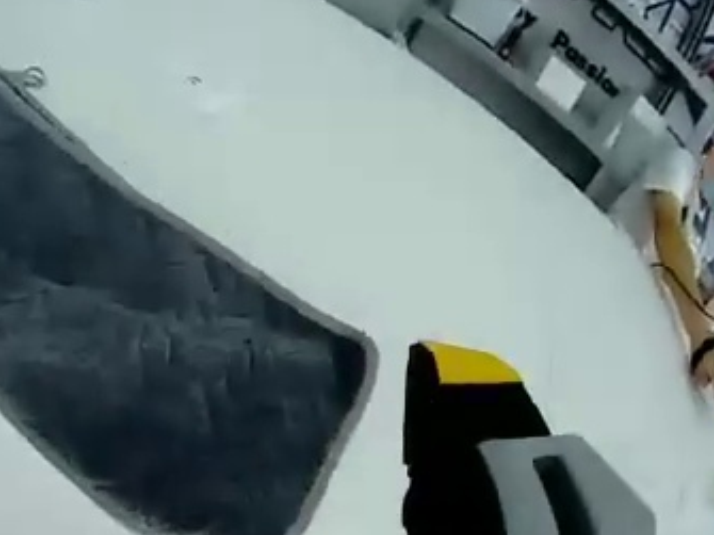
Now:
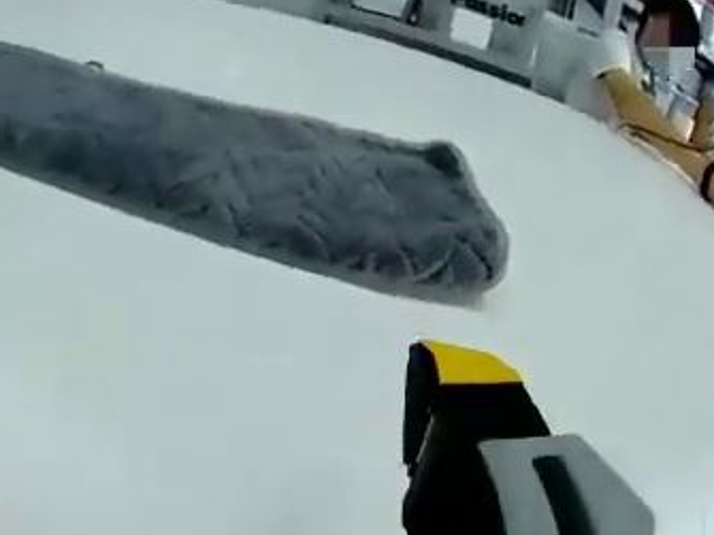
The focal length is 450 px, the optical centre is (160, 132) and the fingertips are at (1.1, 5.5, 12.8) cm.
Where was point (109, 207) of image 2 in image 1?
out of view
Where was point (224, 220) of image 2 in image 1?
out of view
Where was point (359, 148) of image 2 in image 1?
[250, 305]
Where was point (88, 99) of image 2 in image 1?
out of view
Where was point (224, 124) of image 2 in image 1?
[98, 222]
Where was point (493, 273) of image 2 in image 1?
out of view
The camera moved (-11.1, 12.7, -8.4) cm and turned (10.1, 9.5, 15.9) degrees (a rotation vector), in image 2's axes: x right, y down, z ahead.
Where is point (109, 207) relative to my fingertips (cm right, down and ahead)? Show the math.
In image 1: out of view, so can't triangulate
Depth ≈ 25.1 cm
Right of the camera = (x − centre x) × depth / focal length = (109 − 160) × 25.1 / 450 = -2.8 cm
Down from the camera = (y − centre y) × depth / focal length = (207 − 132) × 25.1 / 450 = 4.2 cm
From the fingertips = (right, down, depth) − fingertips = (-2.8, 4.2, 25.1) − (1.1, 5.5, 12.8) = (-3.9, -1.3, 12.3) cm
Between the fingers? no
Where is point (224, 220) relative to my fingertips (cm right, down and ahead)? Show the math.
In image 1: out of view, so can't triangulate
Depth ≈ 24.0 cm
Right of the camera = (x − centre x) × depth / focal length = (224 − 160) × 24.0 / 450 = 3.4 cm
Down from the camera = (y − centre y) × depth / focal length = (220 − 132) × 24.0 / 450 = 4.7 cm
From the fingertips = (right, down, depth) − fingertips = (3.4, 4.7, 24.0) − (1.1, 5.5, 12.8) = (2.3, -0.8, 11.2) cm
Between the fingers? no
